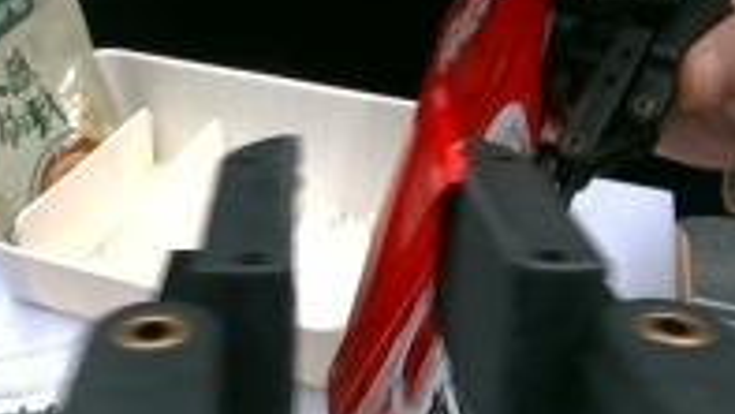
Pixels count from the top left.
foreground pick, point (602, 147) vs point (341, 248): point (602, 147)
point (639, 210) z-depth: 531 millimetres
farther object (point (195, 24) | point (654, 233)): point (195, 24)
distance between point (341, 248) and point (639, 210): 197 millimetres
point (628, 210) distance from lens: 530 millimetres
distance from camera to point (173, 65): 475 millimetres
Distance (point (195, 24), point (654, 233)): 467 millimetres
